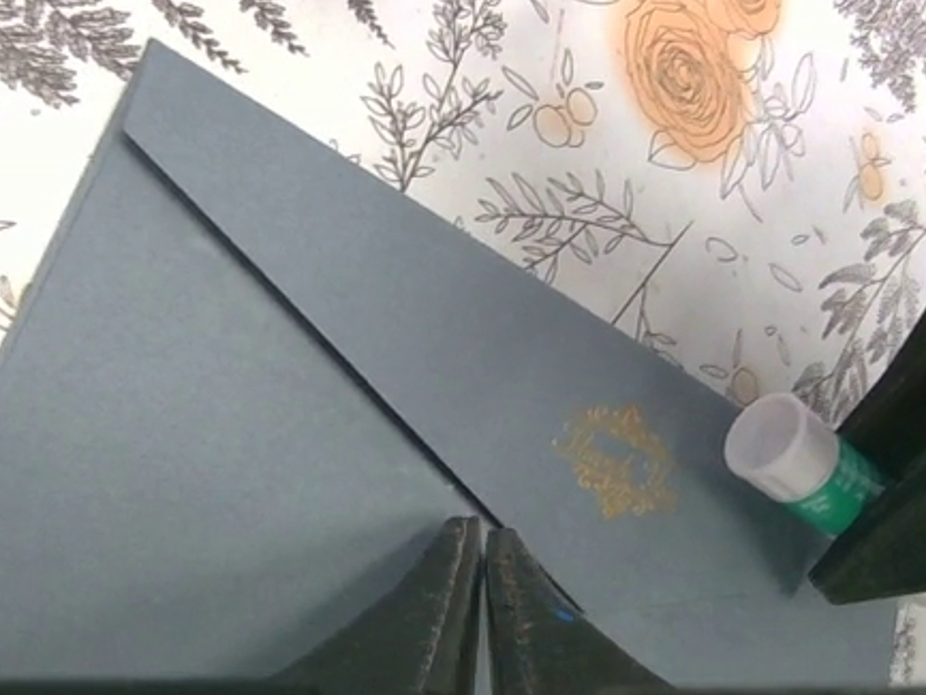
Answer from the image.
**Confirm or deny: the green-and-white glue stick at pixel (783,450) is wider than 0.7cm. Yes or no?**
yes

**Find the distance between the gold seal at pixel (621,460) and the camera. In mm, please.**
175mm

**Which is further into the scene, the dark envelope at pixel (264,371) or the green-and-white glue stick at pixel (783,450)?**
the green-and-white glue stick

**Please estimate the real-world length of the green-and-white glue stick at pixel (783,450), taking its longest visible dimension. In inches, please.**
1.3in

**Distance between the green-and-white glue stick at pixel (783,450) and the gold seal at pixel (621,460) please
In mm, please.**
32mm

